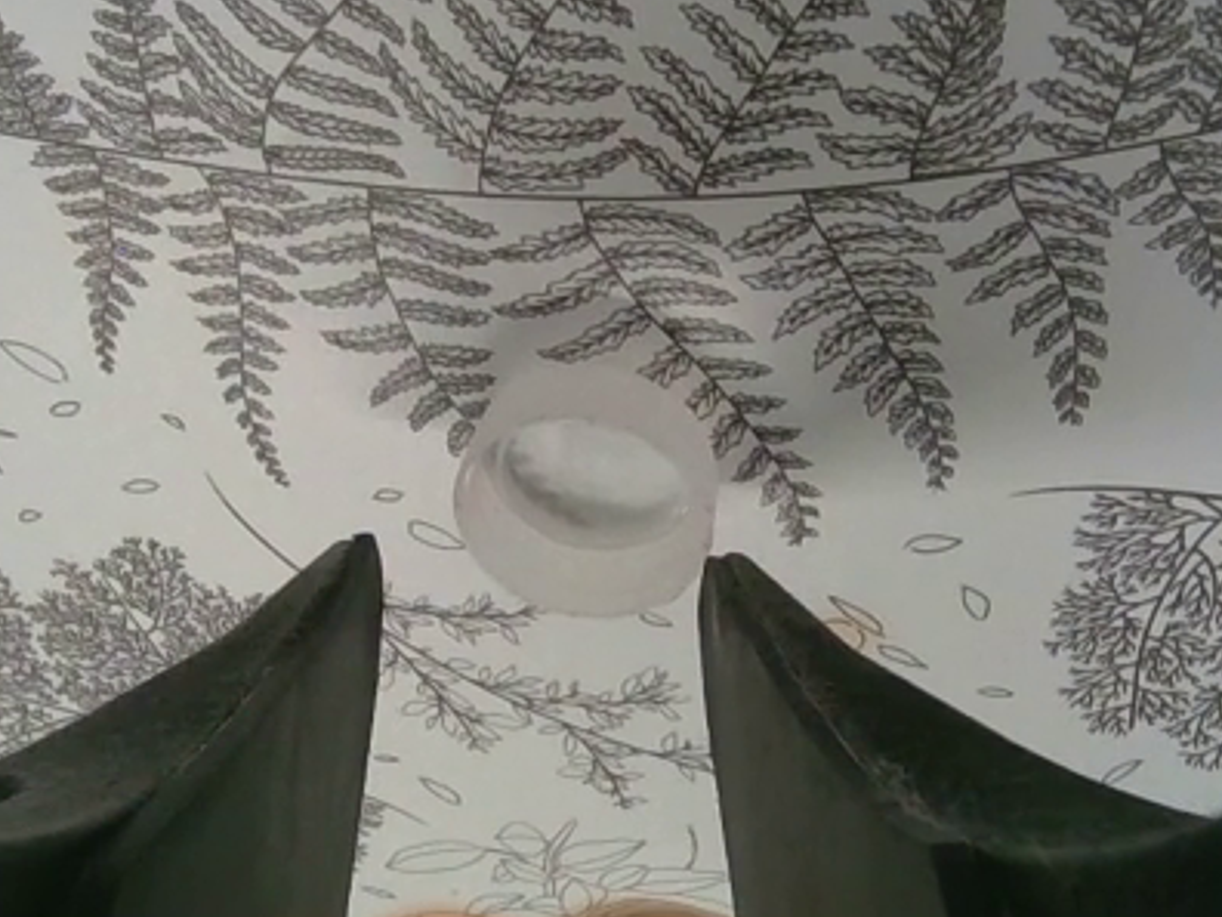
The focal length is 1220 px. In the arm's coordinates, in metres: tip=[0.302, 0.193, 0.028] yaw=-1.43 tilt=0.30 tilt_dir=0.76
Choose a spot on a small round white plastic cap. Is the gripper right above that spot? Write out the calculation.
Small round white plastic cap: at (587, 489)
Spot straight below the gripper: (562, 484)
Error right in the picture ≈ 0.004 m
Error up in the picture ≈ -0.001 m
Picture right, in the arm's axes = (cos(yaw), sin(yaw)) = (cos(-1.43), sin(-1.43)) = (0.140, -0.990)
Picture up, in the arm's axes = (-sin(yaw), cos(yaw)) = (0.990, 0.140)
Move = error right × picture right + error up × picture up = 0.004 × (0.140, -0.990) + (-0.001) × (0.990, 0.140) = (0.000, -0.004) m
New position = tip + move = (0.302, 0.193) + (0.000, -0.004) = (0.302, 0.189) m
Distance to move = √(0.000² + (-0.004)²) = 0.004 m
Lined up (within 0.02 m)? 0.004 < 0.02, so yes
